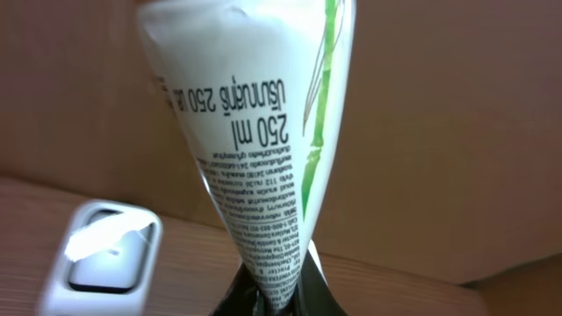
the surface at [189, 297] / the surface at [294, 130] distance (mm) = 394
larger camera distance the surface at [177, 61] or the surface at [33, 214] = surface at [33, 214]
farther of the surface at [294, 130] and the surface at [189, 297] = surface at [189, 297]
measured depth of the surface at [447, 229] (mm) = 485
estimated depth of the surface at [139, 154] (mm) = 358
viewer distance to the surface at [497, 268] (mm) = 602
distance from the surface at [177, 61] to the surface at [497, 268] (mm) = 779
